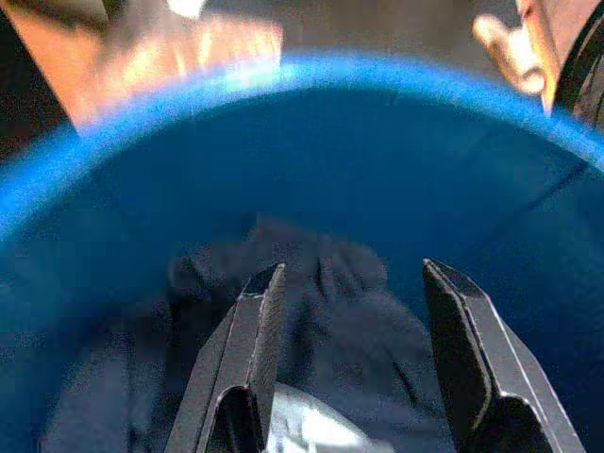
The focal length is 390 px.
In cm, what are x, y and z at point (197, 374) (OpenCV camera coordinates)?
(-2.0, 2.8, 7.2)

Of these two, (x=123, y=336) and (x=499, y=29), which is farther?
(x=499, y=29)

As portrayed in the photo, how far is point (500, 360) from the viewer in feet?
0.235

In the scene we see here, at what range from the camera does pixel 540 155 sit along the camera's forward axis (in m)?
0.180

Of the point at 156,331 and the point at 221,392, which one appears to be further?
the point at 156,331

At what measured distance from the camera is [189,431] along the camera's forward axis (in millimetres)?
63

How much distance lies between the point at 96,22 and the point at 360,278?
838 mm

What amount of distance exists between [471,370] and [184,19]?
101.3 centimetres

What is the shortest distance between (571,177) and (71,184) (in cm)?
21.0

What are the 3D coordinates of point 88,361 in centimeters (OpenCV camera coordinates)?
(-10.6, 6.6, 18.7)

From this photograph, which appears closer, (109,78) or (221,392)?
(221,392)

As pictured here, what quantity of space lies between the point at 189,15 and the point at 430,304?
39.40 inches

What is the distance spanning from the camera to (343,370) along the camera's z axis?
0.253 meters

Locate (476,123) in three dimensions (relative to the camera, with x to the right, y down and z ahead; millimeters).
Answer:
(77, -47, 174)

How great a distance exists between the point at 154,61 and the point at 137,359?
79.2cm

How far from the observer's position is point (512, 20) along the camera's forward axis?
107.2 cm

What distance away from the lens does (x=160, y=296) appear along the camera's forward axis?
21.6 cm

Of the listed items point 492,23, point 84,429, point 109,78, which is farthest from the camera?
point 492,23

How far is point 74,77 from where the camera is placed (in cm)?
80.1

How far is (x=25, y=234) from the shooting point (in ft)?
0.384

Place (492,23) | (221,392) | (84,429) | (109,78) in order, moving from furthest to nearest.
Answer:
(492,23) > (109,78) > (84,429) > (221,392)

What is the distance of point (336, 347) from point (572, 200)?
6.34 inches

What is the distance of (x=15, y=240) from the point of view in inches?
4.51
